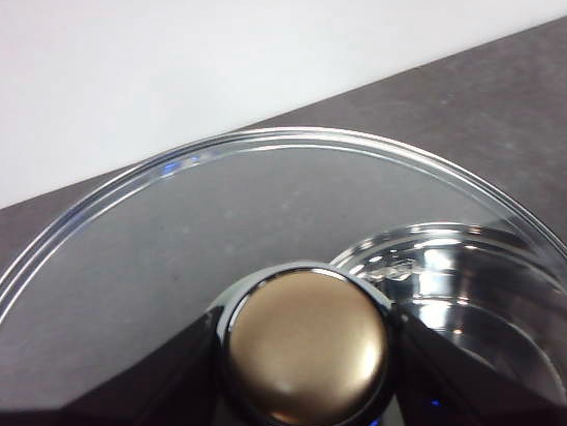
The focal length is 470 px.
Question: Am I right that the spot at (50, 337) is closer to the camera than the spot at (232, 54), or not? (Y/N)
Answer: Y.

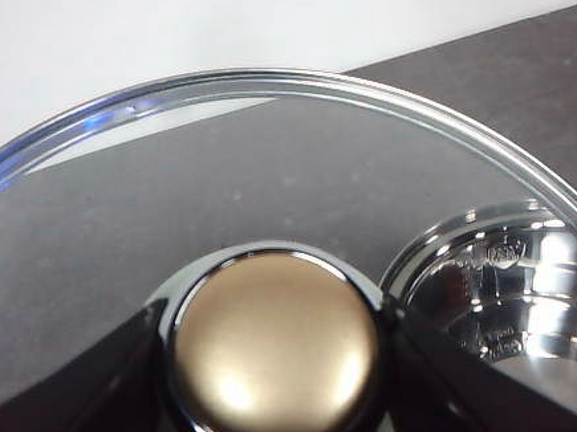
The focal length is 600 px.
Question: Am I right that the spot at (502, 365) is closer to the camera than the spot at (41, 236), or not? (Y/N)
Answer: Y.

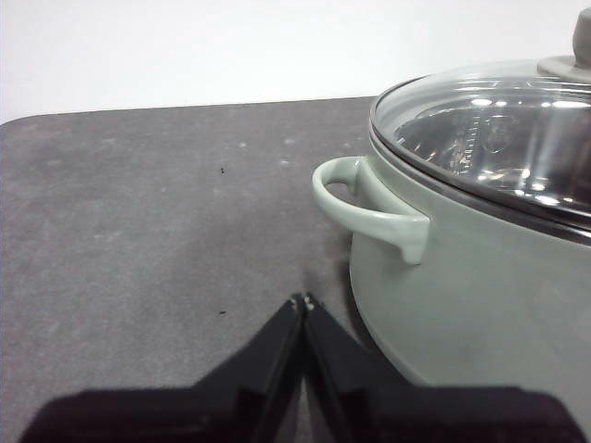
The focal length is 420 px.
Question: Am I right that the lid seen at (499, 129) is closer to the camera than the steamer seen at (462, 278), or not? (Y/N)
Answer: N.

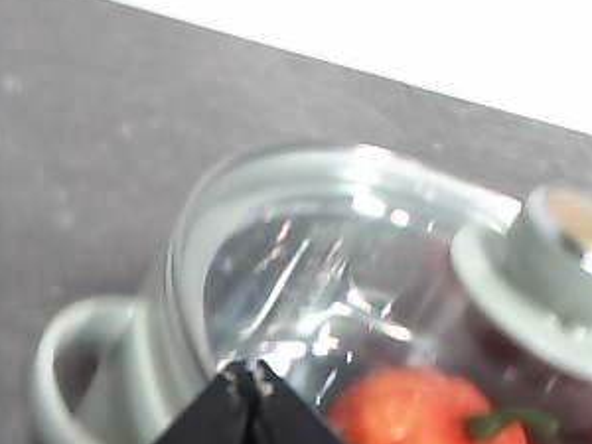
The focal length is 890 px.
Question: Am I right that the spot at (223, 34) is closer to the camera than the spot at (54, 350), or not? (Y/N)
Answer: N.

